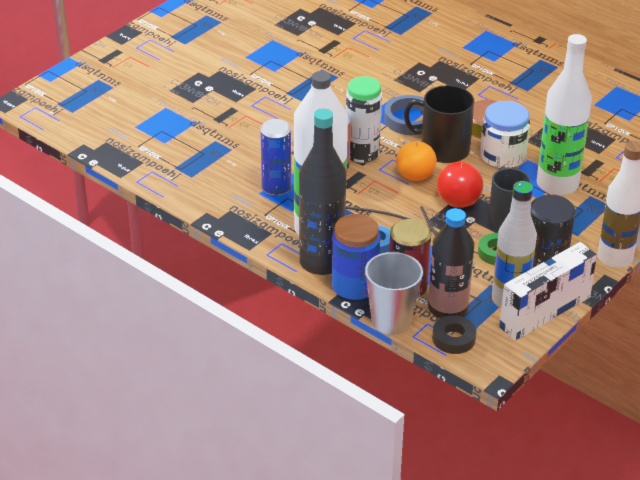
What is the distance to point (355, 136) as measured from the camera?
9.003 ft

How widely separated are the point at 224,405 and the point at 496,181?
0.652 meters

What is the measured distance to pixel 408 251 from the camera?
95.92 inches

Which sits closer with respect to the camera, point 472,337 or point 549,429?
point 472,337

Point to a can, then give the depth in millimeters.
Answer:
(551, 226), 2498 millimeters

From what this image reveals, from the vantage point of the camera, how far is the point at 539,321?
8.036 feet

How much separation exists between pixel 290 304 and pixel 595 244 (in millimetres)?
1311

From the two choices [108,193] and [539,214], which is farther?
[108,193]

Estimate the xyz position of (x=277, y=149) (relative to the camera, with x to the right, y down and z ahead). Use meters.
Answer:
(-0.073, -0.156, 2.642)

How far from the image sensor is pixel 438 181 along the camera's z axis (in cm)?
266.9

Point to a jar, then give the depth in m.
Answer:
(505, 134), 2.723 m

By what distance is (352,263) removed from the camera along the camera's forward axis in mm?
2447

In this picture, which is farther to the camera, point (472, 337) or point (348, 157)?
point (348, 157)

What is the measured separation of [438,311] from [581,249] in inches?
9.83

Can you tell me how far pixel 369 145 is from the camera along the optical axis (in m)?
2.755

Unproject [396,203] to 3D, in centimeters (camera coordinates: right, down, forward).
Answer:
(13.5, -6.4, 269.8)

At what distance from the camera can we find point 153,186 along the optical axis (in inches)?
107.45

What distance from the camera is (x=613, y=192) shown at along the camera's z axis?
2.491m

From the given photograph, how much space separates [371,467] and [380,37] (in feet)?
3.976
